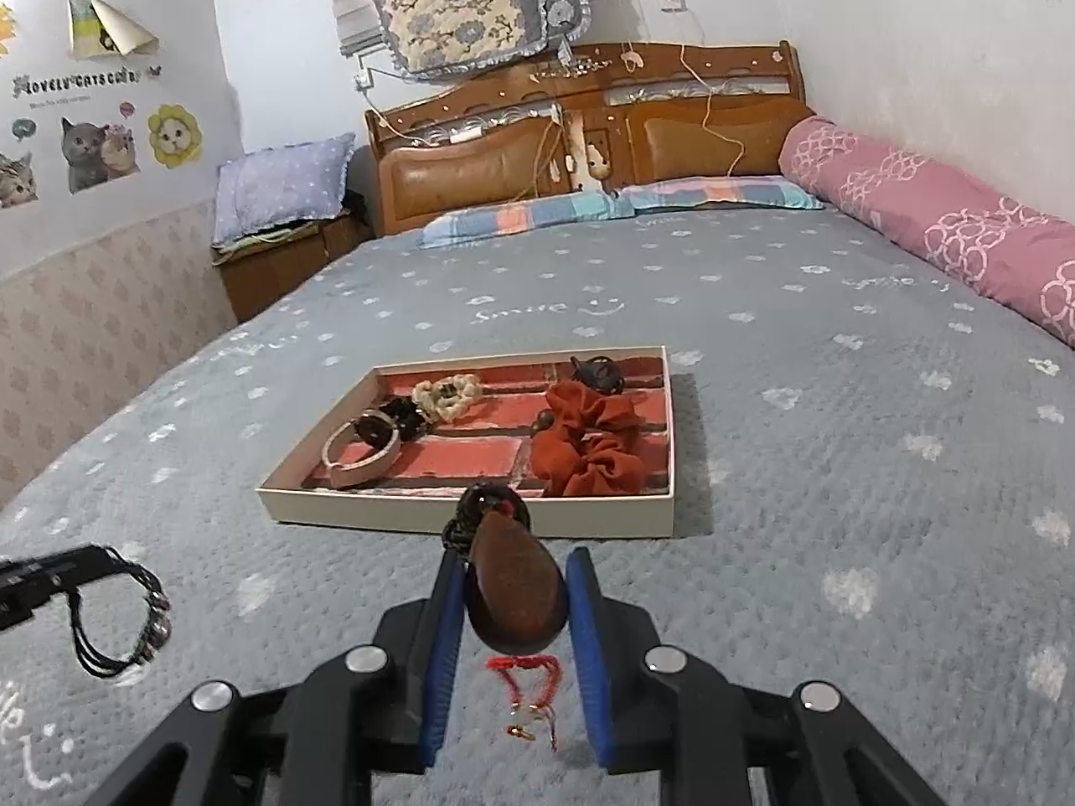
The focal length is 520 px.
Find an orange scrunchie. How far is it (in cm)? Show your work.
Location: (596, 465)
Endpoints: (532, 438), (638, 438)
Size in pixels = 638 - 532 = 106 px
Physical size ≈ 7.8 cm
Depth = focal length · physical size / size in pixels = 520 · 7.8 / 106 = 38.3 cm
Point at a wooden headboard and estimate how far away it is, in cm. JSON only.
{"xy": [527, 129], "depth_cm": 175.3}
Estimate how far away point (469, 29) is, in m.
1.588
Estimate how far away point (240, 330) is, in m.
1.133
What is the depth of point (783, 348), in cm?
51.4
